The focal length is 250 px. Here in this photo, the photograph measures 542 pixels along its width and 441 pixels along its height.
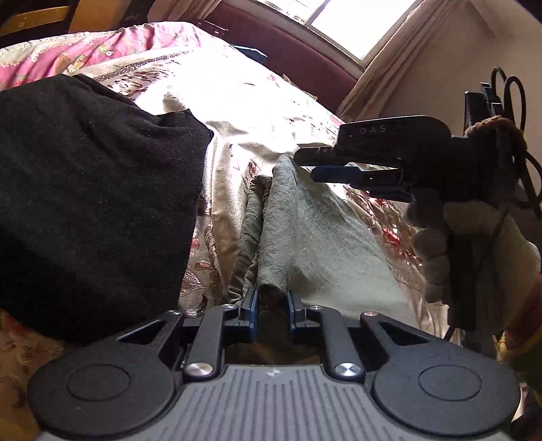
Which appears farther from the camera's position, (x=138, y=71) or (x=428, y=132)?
(x=138, y=71)

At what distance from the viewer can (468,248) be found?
0.14 meters

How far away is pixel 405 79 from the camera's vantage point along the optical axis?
176.5 cm

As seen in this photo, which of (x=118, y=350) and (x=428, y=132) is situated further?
(x=428, y=132)

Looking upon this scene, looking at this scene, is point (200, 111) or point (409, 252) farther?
point (409, 252)

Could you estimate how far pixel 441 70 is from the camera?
5.220 feet

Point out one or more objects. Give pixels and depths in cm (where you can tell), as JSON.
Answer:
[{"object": "grey-green pants", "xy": [305, 231]}, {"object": "window", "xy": [356, 24]}, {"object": "black garment", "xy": [84, 203], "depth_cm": 13.4}]

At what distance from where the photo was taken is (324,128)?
0.79 meters

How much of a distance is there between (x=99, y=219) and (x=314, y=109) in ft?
3.24

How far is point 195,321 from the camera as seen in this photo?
0.302 feet

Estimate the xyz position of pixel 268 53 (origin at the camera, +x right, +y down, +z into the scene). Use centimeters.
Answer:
(-3.5, -152.4, 170.5)

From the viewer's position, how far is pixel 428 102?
5.837 ft

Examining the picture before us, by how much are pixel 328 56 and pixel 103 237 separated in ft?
7.86

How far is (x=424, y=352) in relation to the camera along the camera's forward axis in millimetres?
61

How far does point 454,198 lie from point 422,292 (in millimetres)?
355

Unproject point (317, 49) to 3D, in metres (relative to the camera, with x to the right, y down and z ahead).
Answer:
(0.392, -1.650, 1.769)

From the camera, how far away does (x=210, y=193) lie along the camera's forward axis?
25.7 centimetres

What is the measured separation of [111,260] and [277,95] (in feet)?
2.59
